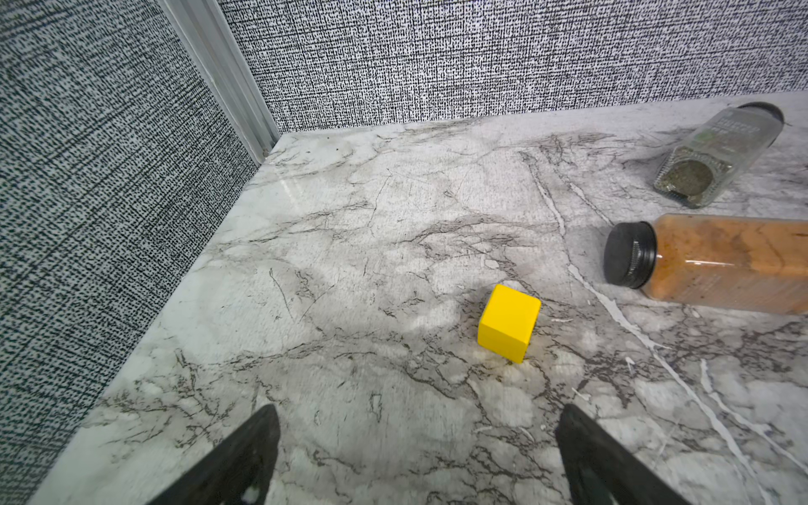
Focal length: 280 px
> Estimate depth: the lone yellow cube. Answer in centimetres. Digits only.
16.7
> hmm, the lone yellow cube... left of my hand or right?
right
